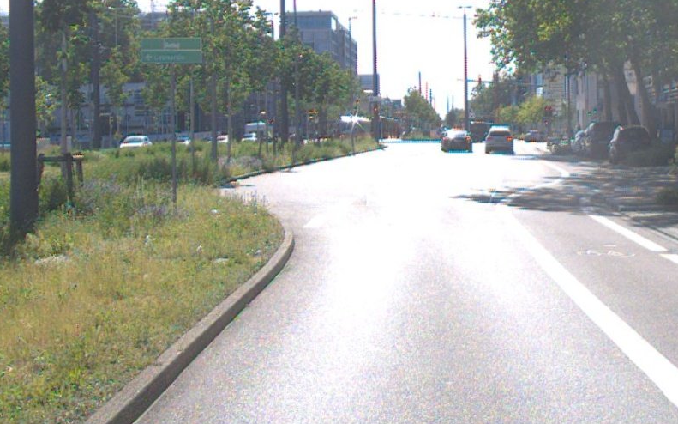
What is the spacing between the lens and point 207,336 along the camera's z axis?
10.1m

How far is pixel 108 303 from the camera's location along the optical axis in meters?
11.6

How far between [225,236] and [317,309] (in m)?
6.34

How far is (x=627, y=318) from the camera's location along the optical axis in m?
11.6

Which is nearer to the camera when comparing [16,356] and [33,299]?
[16,356]

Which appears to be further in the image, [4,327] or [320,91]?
[320,91]

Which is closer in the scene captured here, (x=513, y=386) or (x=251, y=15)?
(x=513, y=386)

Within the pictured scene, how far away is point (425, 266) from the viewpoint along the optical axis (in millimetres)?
16274

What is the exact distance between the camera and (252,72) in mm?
57099

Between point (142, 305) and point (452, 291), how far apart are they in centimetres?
352

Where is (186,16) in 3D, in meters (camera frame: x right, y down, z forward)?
(-4.31, -5.28, 39.39)

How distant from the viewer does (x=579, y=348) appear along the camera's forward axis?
990 centimetres

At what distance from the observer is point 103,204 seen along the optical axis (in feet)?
72.6

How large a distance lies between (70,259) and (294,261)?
9.56ft

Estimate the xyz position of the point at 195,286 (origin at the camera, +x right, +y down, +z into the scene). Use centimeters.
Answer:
(-134, 66, 1325)

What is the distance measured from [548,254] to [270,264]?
4.39m

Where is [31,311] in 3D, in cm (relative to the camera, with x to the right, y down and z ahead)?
(-219, 67, 1012)

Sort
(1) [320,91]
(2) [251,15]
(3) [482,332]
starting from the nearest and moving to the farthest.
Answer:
(3) [482,332] < (2) [251,15] < (1) [320,91]

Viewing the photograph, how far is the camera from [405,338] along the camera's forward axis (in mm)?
10541

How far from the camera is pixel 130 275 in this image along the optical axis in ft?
42.2

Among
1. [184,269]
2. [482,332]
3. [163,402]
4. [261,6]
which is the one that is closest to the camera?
[163,402]

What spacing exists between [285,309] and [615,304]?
2999mm

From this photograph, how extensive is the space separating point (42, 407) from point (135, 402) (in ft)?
1.60
